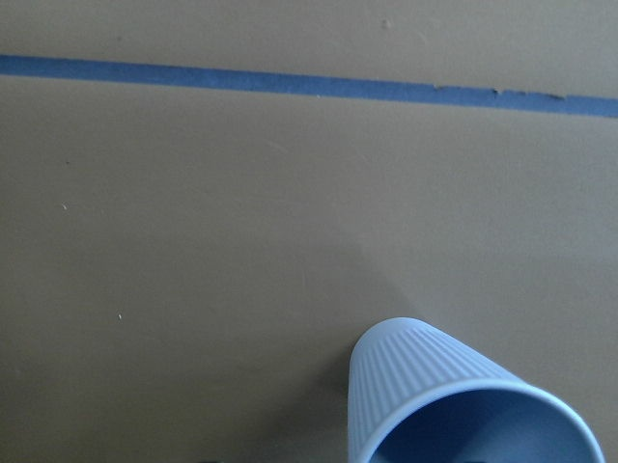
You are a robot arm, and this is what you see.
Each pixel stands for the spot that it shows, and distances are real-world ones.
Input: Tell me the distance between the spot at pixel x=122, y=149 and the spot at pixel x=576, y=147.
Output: ~9.4 inches
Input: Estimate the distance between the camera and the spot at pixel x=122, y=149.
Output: ~9.1 inches
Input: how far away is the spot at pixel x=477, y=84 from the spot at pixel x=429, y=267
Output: ~3.9 inches
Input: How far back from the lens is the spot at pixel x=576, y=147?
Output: ~9.4 inches
